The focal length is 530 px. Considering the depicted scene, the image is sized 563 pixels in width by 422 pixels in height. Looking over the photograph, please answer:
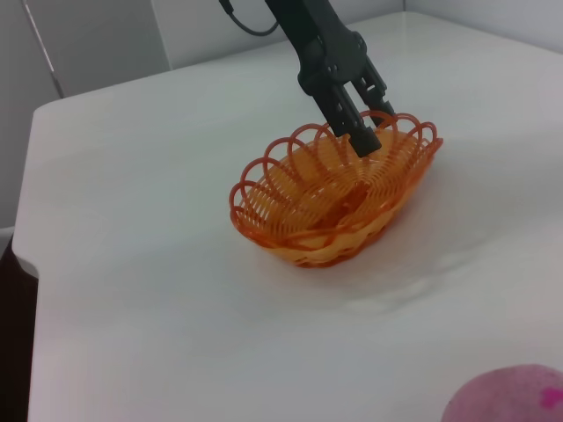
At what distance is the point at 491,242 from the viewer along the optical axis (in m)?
0.34

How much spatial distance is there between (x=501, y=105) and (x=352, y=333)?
0.32 m

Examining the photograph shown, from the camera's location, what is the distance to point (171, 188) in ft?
1.55

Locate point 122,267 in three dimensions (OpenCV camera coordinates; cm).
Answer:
(-11.7, 3.9, 38.1)

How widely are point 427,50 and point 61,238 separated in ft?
1.61

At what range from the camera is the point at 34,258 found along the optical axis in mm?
410

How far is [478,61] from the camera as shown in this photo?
2.016ft

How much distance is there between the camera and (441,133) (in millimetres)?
478

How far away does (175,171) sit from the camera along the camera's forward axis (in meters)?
0.50

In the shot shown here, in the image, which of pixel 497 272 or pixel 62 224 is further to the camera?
pixel 62 224

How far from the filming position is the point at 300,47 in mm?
351

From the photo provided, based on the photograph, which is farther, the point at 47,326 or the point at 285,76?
the point at 285,76

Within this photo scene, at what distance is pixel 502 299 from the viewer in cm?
29.6

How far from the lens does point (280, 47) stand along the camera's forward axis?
803 mm

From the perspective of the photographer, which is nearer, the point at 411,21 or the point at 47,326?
the point at 47,326

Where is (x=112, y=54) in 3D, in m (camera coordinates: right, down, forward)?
(-0.302, -0.272, 0.928)

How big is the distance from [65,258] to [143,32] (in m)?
0.56

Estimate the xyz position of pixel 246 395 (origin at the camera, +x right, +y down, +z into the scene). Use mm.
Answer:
(-20, 92, 269)

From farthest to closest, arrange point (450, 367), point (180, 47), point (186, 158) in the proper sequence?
point (180, 47) > point (186, 158) > point (450, 367)

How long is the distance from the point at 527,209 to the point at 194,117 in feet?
1.26

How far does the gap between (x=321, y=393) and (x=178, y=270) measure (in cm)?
14.8

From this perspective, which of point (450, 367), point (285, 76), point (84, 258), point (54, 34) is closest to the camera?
point (450, 367)

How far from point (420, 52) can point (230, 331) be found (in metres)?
0.50
